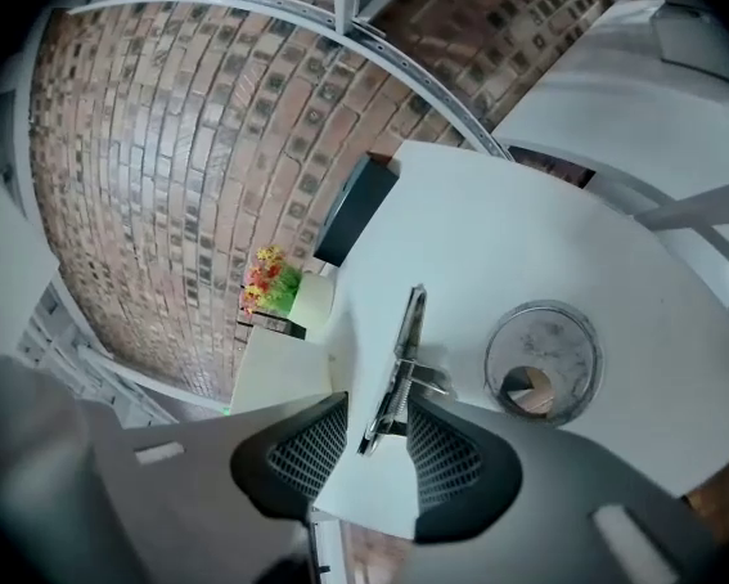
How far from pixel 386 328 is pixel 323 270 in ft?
1.494

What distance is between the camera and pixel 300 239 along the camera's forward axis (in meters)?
0.562

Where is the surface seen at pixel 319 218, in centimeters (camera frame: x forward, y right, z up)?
(52.1, -12.6, 20.4)

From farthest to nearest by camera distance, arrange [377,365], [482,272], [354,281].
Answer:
[354,281] > [377,365] > [482,272]

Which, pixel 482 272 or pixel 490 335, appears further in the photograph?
pixel 482 272

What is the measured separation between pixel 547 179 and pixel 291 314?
1.410 feet

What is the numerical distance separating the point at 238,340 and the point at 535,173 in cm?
113.8

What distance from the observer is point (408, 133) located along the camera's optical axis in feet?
1.242

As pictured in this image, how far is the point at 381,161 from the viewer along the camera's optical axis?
41.9 centimetres

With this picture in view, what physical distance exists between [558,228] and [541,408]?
0.099 meters

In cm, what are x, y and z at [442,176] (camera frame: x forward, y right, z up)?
(20.4, 9.1, 13.9)

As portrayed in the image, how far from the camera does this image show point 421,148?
0.954 feet

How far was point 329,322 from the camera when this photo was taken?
0.381 m

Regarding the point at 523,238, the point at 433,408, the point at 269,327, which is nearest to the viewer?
the point at 433,408

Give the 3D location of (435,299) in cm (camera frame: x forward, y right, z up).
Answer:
(15.4, 5.8, -0.6)

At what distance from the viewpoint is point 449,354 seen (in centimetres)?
12.2

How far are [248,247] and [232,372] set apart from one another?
102.0cm

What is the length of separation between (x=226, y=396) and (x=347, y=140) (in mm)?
2110

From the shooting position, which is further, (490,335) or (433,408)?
(490,335)

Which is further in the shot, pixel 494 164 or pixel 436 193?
pixel 436 193

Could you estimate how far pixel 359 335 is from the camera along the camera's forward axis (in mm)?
251

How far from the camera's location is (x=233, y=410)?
0.515 ft

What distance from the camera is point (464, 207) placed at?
15.7 cm
